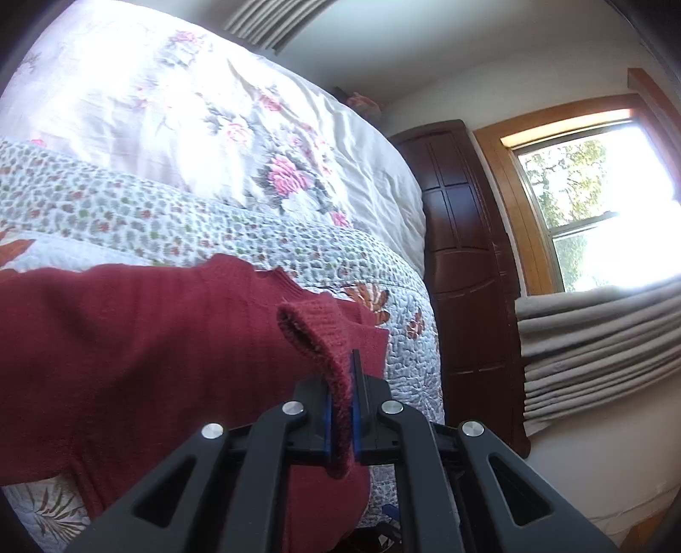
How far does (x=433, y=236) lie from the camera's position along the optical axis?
47.71 inches

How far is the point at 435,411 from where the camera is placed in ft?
2.123

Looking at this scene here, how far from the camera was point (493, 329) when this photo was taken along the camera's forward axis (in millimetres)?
995

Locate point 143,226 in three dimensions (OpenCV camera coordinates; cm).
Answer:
(-23.7, -7.7, 24.2)

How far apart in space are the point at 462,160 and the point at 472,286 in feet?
2.318

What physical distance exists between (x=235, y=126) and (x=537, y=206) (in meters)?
1.403

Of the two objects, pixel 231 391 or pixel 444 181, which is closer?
pixel 231 391

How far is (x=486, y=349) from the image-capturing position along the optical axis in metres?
0.997

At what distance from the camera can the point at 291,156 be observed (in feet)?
2.274

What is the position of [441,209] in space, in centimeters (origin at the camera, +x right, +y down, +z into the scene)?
(50.7, -40.6, 120.9)

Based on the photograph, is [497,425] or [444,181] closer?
[497,425]

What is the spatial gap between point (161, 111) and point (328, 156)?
0.566m

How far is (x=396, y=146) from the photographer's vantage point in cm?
139.9

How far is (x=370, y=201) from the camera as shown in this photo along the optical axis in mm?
889

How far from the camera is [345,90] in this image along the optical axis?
148.5cm

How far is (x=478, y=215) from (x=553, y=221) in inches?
18.22

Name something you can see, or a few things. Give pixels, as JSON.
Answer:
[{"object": "ribbed cuff", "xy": [323, 335]}]

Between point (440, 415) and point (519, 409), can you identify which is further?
point (519, 409)
